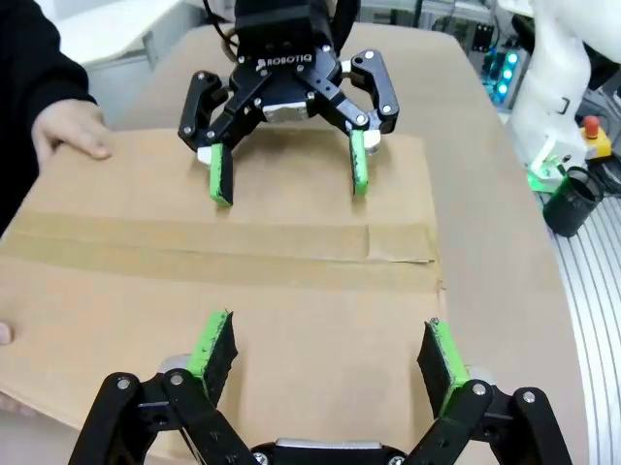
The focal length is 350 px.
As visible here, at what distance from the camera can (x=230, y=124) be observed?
228mm

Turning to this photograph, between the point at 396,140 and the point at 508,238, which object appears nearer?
the point at 396,140

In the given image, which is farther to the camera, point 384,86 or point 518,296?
point 518,296

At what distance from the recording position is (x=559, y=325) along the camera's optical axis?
10.85 inches

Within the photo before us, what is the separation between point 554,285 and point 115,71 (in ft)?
4.48

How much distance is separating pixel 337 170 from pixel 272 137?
65 millimetres

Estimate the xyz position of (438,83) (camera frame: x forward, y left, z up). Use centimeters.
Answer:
(51.1, -20.5, 24.9)

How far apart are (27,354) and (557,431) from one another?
0.27 metres

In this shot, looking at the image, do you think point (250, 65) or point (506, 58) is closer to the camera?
point (250, 65)

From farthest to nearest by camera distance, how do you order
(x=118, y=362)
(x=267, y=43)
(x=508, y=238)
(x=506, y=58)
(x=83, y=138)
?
(x=506, y=58), (x=508, y=238), (x=83, y=138), (x=267, y=43), (x=118, y=362)

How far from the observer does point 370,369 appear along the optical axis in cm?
17.3

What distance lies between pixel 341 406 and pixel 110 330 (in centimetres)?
14.0

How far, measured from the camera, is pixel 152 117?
47.9cm

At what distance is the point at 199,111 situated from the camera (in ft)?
0.76

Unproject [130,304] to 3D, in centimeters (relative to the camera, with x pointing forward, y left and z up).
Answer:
(19.4, 11.1, -4.1)

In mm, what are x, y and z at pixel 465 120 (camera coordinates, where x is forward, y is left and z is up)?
(454, -220, 167)

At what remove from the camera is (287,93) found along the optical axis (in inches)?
9.22

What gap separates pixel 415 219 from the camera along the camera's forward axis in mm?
225

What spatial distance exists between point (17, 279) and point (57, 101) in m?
0.20

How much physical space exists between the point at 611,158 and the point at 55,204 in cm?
98.2

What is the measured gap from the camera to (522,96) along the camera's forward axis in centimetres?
52.8

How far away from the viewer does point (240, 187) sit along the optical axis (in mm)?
247

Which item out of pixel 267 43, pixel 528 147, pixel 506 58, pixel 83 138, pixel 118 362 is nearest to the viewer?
pixel 118 362
